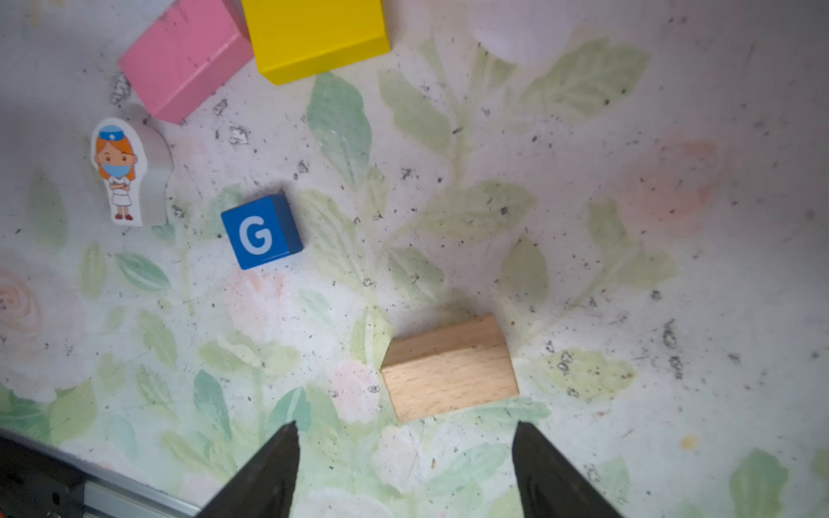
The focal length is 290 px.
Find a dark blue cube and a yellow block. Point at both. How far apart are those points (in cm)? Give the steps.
Dark blue cube: pixel (260, 225), depth ≈ 14.6 cm
Yellow block: pixel (312, 36), depth ≈ 12.8 cm
Gap across the image ≈ 8.2 cm
Depth gap = 14.6 - 12.8 = 1.8 cm
Total distance = √(gap across the image² + depth gap²) = √(8.2² + 1.8²) = 8.4 cm
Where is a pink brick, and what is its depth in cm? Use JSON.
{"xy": [194, 47], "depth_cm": 13.5}
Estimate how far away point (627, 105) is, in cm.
13.1
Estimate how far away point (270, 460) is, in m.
0.076
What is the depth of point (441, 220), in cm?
15.0
